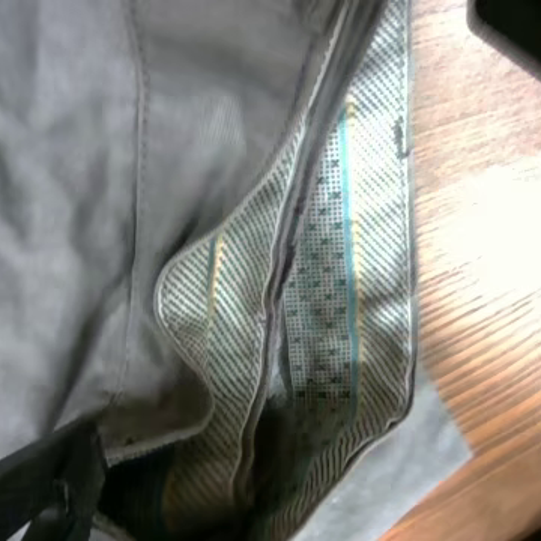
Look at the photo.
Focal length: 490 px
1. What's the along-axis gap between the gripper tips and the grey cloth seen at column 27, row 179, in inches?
Around 2.6 in forward.
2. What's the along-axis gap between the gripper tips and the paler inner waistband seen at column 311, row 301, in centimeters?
About 9.1 cm, forward only.
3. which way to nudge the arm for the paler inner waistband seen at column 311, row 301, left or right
Pretty sure it's left.
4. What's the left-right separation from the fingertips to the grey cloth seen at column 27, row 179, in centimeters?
Probably 9.0 cm to the left.
